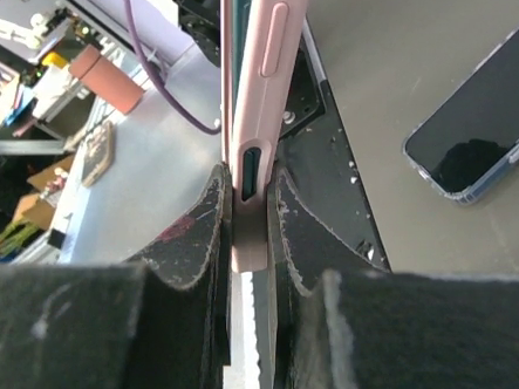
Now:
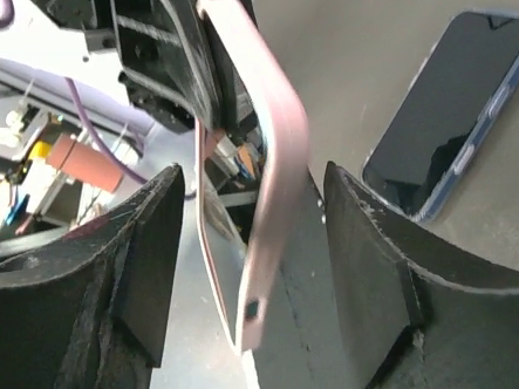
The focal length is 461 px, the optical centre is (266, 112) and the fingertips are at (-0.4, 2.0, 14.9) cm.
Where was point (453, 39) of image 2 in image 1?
out of view
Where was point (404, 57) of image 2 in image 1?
[473, 40]
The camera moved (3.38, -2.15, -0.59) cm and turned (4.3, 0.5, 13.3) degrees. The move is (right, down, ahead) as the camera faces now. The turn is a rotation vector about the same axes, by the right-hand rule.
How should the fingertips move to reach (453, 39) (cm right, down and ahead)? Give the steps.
Match in image 1: out of view, so can't triangulate
Depth by eye: about 32.5 cm
Right of the camera = (x - centre x) * depth / focal length = (453 - 266) * 32.5 / 461 = 13.2 cm
Down from the camera = (y - centre y) * depth / focal length = (39 - 112) * 32.5 / 461 = -5.1 cm
From the fingertips = (right, down, depth) - fingertips = (13.2, -5.1, 32.5) - (-0.4, 2.0, 14.9) = (13.6, -7.1, 17.6) cm
Would closing now pinch that exact spot? no
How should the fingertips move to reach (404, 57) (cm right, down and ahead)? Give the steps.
Match in image 1: (473, 40)
Lens distortion: small
Without the rotation = (473, 40) rotated by (-4.3, -0.5, -13.3) degrees = (448, 31)
Parallax in x = 448 - 404 = 44 px
Pixels from centre = 448 - 266 = 182 px
Depth = (focal length * move right - pixels from centre * move ahead) / parallax = (461 * 3.38 - 182 * (-0.59)) / 44 = (1558.18 - (-107.38)) / 44 = 1665.56 / 44 = 37.9 cm
Right of the camera = (x - centre x) * depth / focal length = (404 - 266) * 37.9 / 461 = 11.3 cm
Down from the camera = (y - centre y) * depth / focal length = (57 - 112) * 37.9 / 461 = -4.5 cm
From the fingertips = (right, down, depth) - fingertips = (11.3, -4.5, 37.9) - (-0.4, 2.0, 14.9) = (11.7, -6.5, 23.0) cm
Would closing now pinch that exact spot? no
